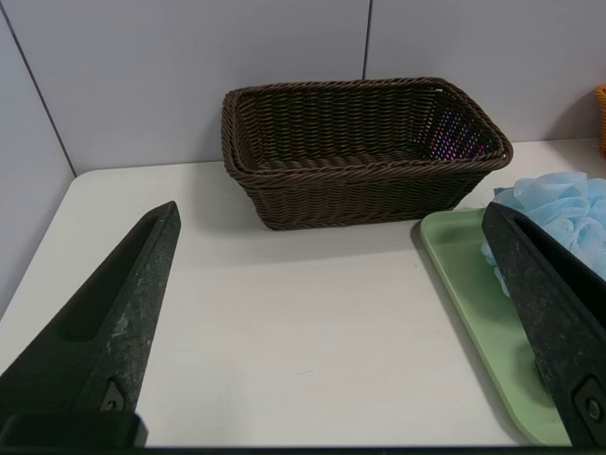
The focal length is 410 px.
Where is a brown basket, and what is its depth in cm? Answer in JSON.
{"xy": [353, 152], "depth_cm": 57.6}
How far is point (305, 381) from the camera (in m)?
0.333
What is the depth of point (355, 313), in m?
0.381
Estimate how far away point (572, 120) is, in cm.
60.0
